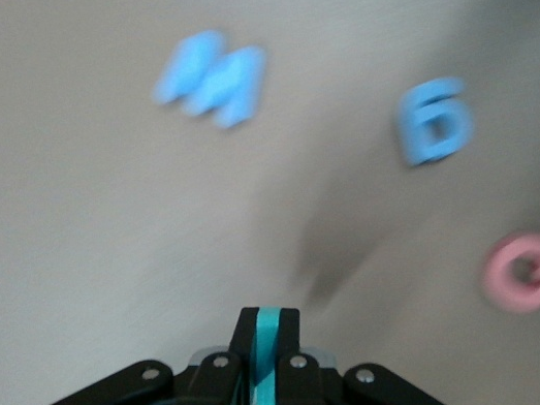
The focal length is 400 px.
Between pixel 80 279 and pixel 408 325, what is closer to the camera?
pixel 408 325

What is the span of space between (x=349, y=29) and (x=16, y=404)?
255mm

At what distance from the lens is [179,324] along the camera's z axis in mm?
203

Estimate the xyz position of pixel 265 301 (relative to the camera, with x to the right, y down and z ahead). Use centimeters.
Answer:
(-0.2, 4.7, 19.4)

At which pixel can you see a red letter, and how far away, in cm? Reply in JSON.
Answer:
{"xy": [527, 271], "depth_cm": 17.2}

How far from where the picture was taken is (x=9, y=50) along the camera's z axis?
0.630 feet

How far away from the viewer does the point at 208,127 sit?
18.5 centimetres

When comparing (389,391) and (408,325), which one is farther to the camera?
(408,325)

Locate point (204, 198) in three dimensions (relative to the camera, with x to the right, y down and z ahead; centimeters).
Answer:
(-3.0, -0.2, 19.1)

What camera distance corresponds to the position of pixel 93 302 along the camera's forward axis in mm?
208

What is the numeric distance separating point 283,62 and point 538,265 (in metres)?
0.144

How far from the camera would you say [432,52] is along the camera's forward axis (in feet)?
0.544

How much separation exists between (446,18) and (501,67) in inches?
1.25

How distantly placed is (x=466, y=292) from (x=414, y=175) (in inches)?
2.37

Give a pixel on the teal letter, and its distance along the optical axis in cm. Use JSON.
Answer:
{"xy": [262, 351], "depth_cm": 13.9}

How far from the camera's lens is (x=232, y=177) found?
0.614 feet

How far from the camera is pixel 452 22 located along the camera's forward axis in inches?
6.41

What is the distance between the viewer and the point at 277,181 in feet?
0.605

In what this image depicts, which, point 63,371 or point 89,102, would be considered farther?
point 63,371
